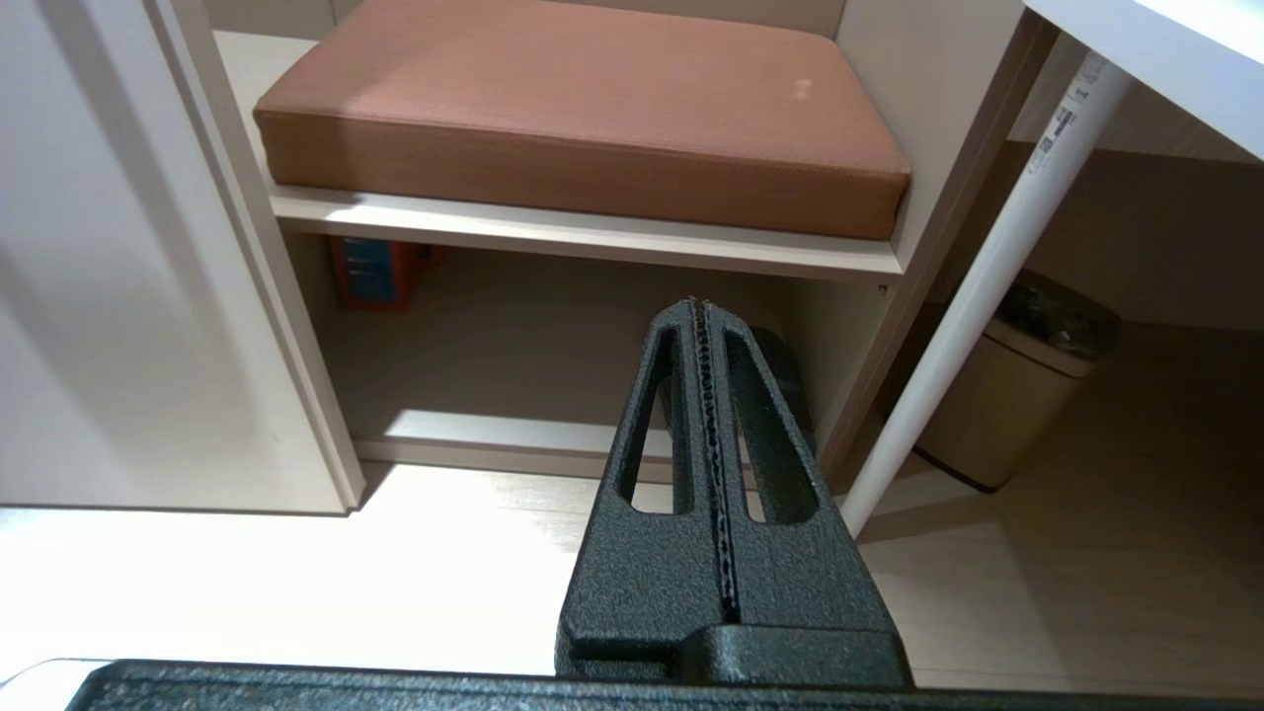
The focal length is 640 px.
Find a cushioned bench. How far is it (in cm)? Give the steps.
Location: (583, 110)
Edges: (278, 80), (891, 138)
Size in pixels = √((891 − 278)² + (138 − 80)²) = 616 px
Actual size ≈ 65.2 cm
Distance = focal length × actual size / size in pixels = 640 × 65.2 / 616 = 67.7 cm
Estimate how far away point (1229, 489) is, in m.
1.014
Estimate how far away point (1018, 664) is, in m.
0.791
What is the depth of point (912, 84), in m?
0.681
